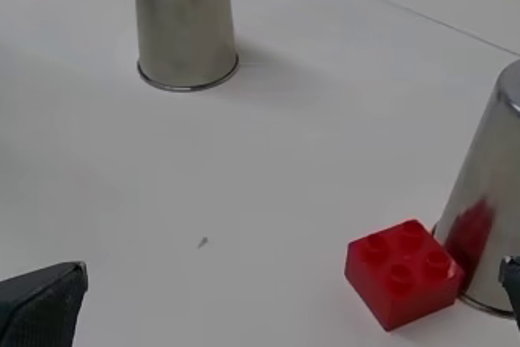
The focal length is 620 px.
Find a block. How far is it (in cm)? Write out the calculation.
Position in the image: (402, 272)
Edge pixels: (358, 294), (447, 250)
Span in the image = sqrt((447 - 358)^2 + (294 - 250)^2) = 99 px
True span ≈ 3.5 cm
Distance from the camera = focal length * true span / span in the image = 620 * 3.5 / 99 = 21.9 cm
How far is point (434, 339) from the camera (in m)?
0.218
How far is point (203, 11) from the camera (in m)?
0.310
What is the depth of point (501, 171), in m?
0.199
